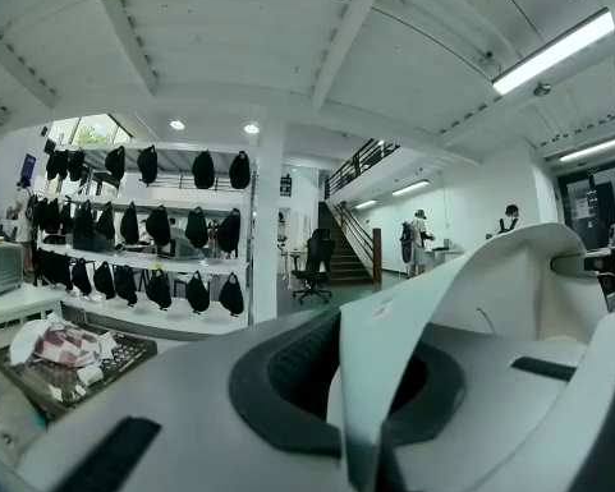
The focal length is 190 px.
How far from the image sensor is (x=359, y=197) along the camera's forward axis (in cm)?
490.0

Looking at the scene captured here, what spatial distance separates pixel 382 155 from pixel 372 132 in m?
2.367

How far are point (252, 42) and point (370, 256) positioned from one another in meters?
4.373

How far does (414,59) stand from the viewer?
3.514 feet

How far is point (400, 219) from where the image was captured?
4790 millimetres

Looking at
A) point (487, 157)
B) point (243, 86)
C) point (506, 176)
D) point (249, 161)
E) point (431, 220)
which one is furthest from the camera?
point (431, 220)

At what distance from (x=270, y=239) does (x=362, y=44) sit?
1.934 metres

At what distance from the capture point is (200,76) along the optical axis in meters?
1.457

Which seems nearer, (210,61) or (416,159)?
(210,61)

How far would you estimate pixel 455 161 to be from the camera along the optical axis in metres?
2.962

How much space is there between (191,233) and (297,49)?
1.735 metres

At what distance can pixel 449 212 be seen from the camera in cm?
335.2

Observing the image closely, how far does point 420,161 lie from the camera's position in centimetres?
282.5

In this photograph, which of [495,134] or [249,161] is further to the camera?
[495,134]

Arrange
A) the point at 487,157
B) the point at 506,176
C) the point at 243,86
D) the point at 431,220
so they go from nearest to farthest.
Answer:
the point at 243,86 < the point at 506,176 < the point at 487,157 < the point at 431,220

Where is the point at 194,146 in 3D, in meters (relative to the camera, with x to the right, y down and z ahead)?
(-0.821, -0.674, 1.183)

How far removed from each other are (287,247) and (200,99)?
338.2 cm

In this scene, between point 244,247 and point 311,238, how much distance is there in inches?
64.14

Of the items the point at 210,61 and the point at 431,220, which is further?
the point at 431,220

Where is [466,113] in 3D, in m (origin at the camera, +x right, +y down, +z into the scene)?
(1.989, -1.644, 1.584)

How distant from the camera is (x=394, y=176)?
3722 millimetres

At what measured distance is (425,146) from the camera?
2.210 meters

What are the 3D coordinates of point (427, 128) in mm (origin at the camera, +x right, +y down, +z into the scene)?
(1692, -1650, 2093)
